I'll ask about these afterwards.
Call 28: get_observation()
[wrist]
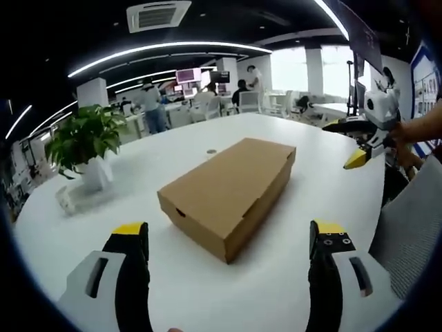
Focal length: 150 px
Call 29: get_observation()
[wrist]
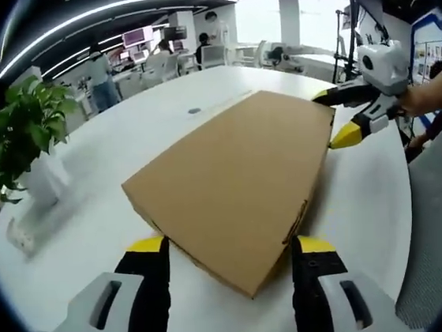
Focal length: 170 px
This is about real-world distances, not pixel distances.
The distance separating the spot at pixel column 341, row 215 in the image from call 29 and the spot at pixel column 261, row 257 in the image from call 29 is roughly 17.5 centimeters.
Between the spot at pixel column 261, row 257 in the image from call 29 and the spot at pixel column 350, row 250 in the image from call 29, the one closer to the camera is the spot at pixel column 261, row 257 in the image from call 29.
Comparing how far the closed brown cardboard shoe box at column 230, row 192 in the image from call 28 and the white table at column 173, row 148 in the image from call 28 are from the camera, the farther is the white table.
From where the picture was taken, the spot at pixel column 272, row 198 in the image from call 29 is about 12.1 centimeters away.
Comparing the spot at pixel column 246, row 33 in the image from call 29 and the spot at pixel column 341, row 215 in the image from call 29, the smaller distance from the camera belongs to the spot at pixel column 341, row 215 in the image from call 29.
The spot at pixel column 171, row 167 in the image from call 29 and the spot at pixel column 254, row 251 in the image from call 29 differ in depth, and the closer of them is the spot at pixel column 254, row 251 in the image from call 29.
